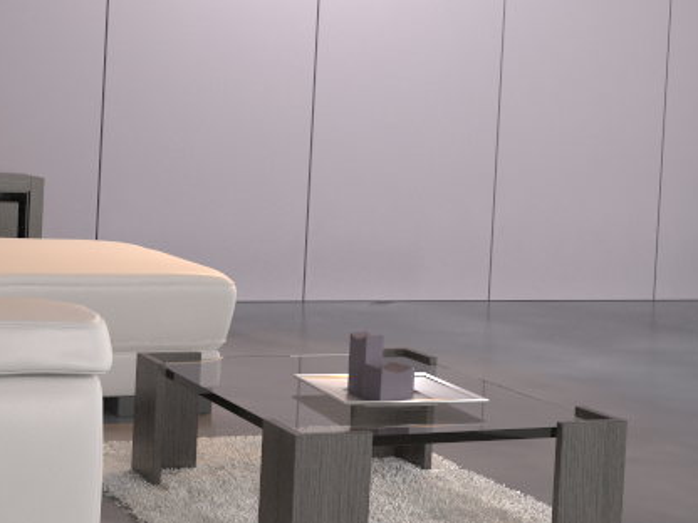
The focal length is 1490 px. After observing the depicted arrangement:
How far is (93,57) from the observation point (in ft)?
20.9

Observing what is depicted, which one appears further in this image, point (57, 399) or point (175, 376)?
point (175, 376)

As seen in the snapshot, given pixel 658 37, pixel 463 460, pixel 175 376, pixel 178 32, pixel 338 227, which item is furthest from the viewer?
pixel 658 37

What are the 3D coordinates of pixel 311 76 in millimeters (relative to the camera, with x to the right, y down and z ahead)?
(-174, -855, 6811)

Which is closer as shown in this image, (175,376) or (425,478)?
(175,376)

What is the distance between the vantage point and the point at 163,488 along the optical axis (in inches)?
130

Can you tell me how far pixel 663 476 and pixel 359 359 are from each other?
106cm

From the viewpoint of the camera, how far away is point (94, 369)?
2112 millimetres

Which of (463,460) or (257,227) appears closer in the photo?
(463,460)

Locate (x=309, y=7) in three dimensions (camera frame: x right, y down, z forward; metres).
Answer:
(-0.18, -1.17, 6.77)

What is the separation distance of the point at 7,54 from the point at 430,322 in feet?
6.98

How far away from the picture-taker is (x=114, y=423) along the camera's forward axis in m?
3.99

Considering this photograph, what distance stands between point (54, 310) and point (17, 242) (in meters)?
2.49

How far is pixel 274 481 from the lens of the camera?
2.68 meters

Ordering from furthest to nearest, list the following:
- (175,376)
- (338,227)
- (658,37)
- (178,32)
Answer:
(658,37) > (338,227) > (178,32) > (175,376)

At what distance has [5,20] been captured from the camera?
6180 millimetres

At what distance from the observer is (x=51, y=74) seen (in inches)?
248

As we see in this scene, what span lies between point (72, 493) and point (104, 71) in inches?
176

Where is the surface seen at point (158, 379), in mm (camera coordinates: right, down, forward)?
(-417, 258, 3272)

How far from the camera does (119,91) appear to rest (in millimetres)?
6428

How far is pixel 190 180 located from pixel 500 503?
3592 millimetres

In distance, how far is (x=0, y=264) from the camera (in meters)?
3.94

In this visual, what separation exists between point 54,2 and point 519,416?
394 cm
